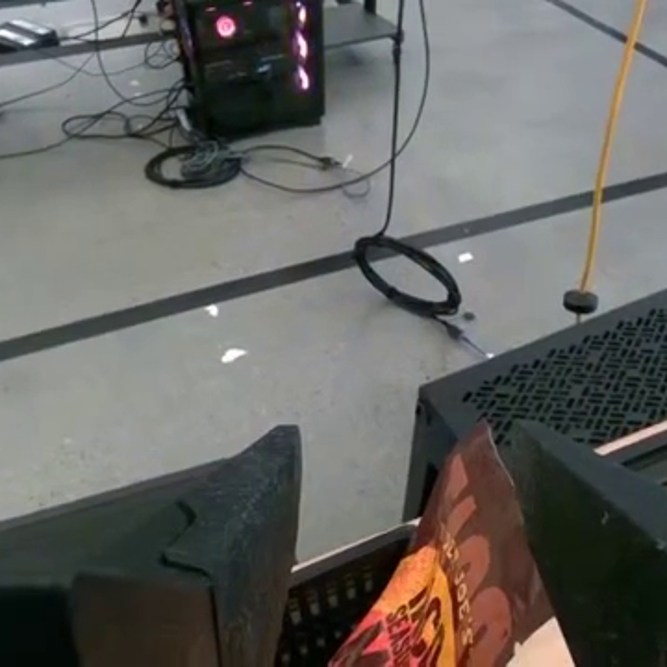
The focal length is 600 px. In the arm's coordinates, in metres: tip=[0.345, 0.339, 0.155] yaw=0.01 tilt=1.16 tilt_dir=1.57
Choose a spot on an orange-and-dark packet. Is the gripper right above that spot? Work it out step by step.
Orange-and-dark packet: at (460, 608)
Spot straight below the gripper: (370, 646)
Error right in the image ~ 0.020 m
Error up in the image ~ -0.005 m (measured parallel to the ground, though from here the point appears above the landing spot)
Image right, in the arm's axes = (cos(yaw), sin(yaw)) = (cos(0.01), sin(0.01)) = (1.000, 0.010)
Image up, in the arm's axes = (-sin(yaw), cos(yaw)) = (-0.010, 1.000)
Move = error right * image right + error up * image up = 0.020 * (1.000, 0.010) + (-0.005) * (-0.010, 1.000) = (0.020, -0.005) m
Target = tip + move = (0.345, 0.339) + (0.020, -0.005) = (0.365, 0.334) m
Length of the move = sqrt(0.020**2 + (-0.005)**2) = 0.021 m
Lined up (within 0.02 m)? 0.021 >= 0.02, so no
